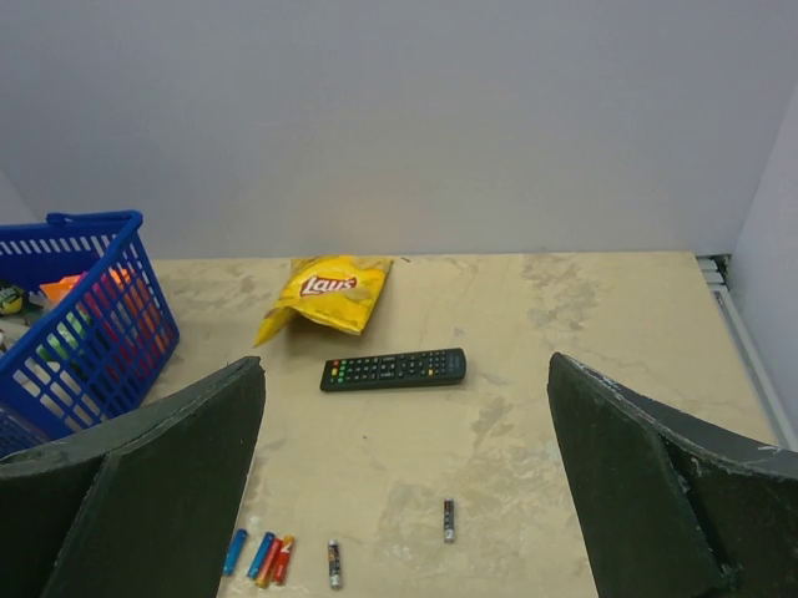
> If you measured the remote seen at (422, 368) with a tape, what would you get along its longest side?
18.3 centimetres.
